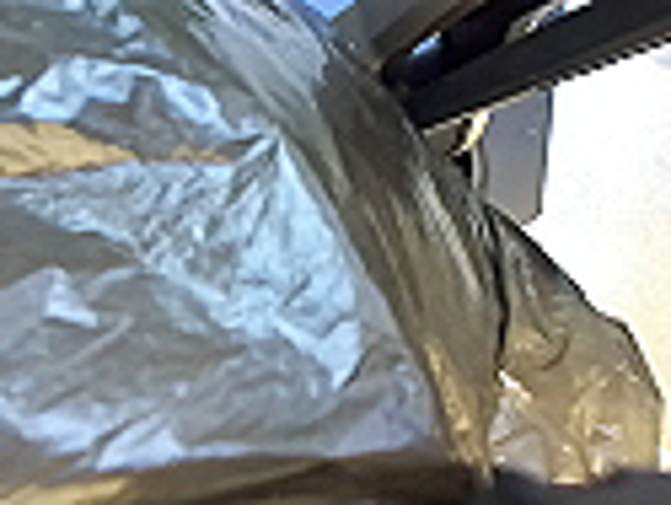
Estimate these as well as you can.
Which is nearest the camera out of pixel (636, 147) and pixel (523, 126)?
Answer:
pixel (523, 126)
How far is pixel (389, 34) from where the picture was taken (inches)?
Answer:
11.8 inches
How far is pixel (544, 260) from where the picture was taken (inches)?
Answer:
7.5 inches
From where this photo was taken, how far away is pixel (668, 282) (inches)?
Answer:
46.5 inches
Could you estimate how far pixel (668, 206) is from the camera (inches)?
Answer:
45.7 inches
